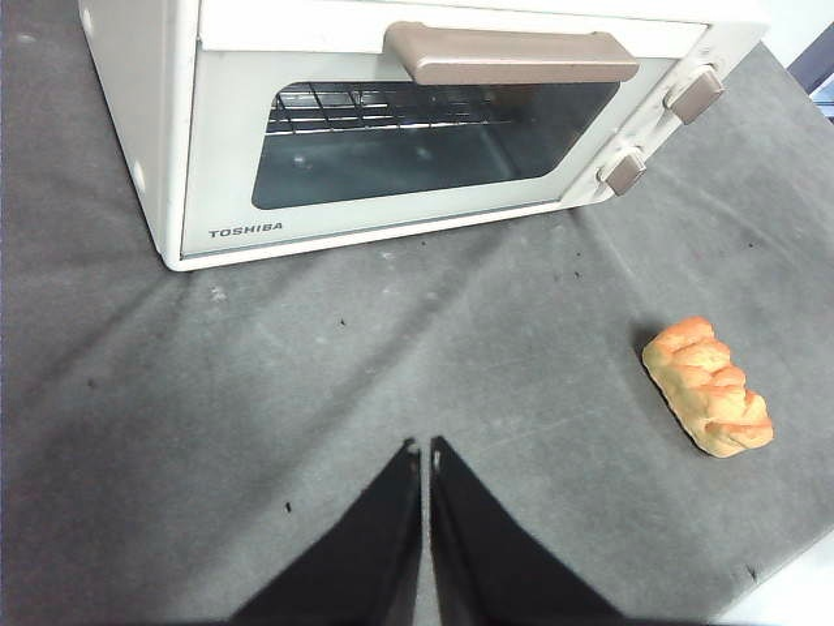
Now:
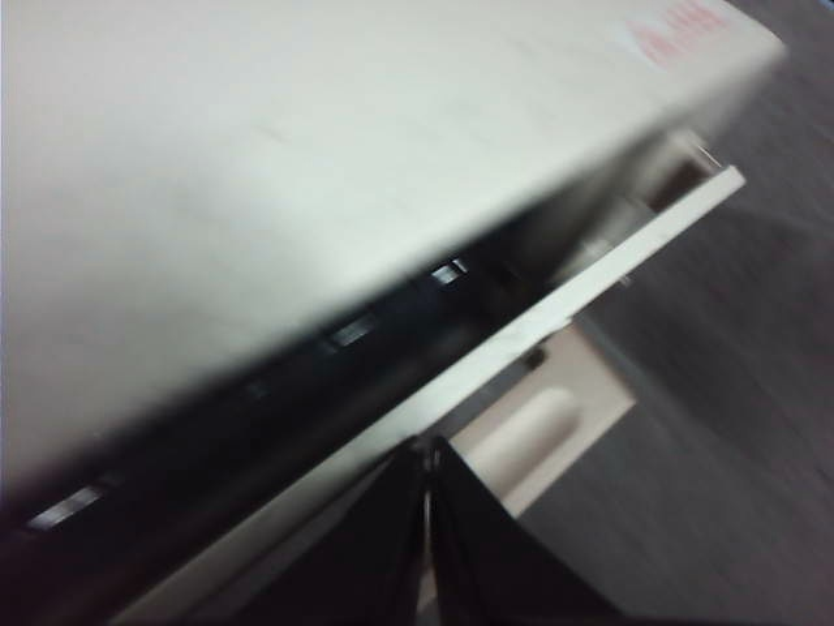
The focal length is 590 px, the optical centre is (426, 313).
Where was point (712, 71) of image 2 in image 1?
[728, 20]
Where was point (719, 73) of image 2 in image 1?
[731, 24]
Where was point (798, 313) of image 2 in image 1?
[739, 288]
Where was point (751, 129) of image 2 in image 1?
[738, 174]
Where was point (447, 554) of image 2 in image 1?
on the gripper
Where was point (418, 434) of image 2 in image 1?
on the gripper
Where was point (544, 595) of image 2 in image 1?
on the gripper
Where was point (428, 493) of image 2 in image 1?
on the gripper
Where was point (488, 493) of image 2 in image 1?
on the gripper
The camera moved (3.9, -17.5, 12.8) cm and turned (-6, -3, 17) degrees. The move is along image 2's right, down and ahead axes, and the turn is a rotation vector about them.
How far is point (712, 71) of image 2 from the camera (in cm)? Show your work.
Match in image 1: (728, 20)
Lens distortion: small
Corrected for the turn = (728, 20) rotated by (6, 3, -17) degrees = (671, -160)
Disparity in y = -160 − 71 = -231 px
Pixels from centre = -160 − 313 = -473 px
Depth = (focal length × move down − pixels from centre × move ahead) / disparity = (590 × (-17.5) − (-473) × 12.8) / (-231) = (-10325 − (-6054.4)) / (-231) = -4270.6 / (-231) = 18.5 cm
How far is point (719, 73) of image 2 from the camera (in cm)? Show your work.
Match in image 1: (731, 24)
Lens distortion: small
Corrected for the turn = (731, 24) rotated by (6, 3, -17) degrees = (675, -157)
Disparity in y = -157 − 73 = -230 px
Pixels from centre = -157 − 313 = -470 px
Depth = (focal length × move down − pixels from centre × move ahead) / disparity = (590 × (-17.5) − (-470) × 12.8) / (-230) = (-10325 − (-6016)) / (-230) = -4309 / (-230) = 18.7 cm
